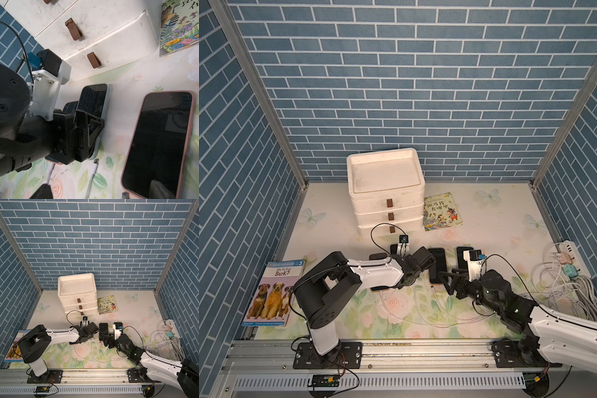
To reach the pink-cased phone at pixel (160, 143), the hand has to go right.
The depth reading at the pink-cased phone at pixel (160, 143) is 19.1 cm.
